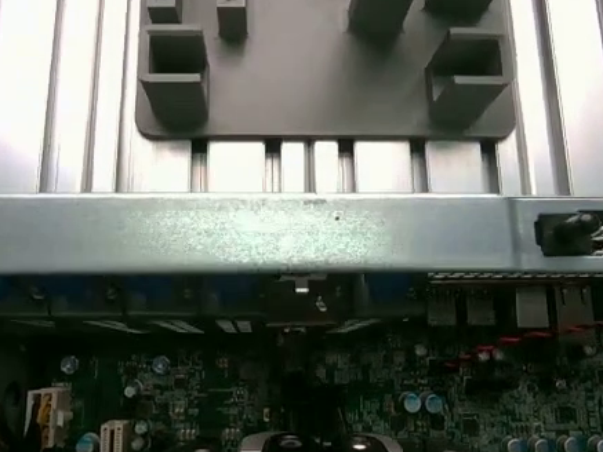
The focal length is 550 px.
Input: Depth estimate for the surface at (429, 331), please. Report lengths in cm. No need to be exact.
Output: 25 cm.
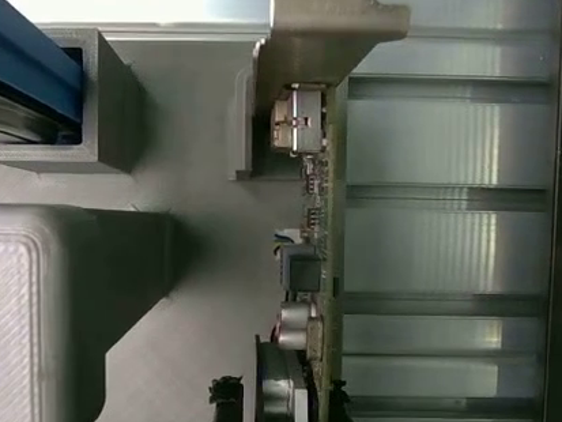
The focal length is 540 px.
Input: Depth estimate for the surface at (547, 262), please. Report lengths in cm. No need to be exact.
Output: 19 cm.
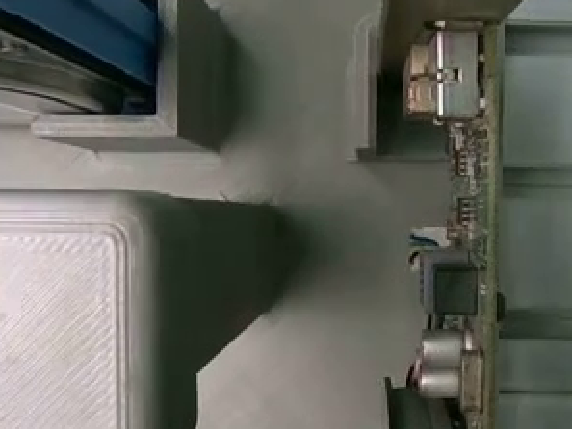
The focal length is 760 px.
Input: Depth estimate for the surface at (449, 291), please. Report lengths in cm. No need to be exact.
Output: 13 cm.
